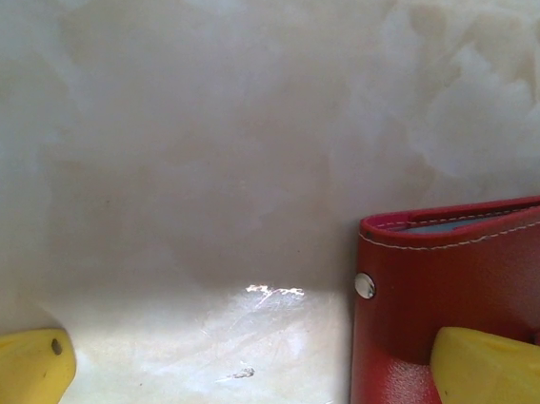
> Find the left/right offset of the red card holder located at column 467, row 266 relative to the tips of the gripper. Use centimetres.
right 5.2
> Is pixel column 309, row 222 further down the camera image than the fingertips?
no
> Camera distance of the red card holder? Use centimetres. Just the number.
8.8
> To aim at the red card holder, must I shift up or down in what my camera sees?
up
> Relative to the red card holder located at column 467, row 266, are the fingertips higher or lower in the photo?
lower
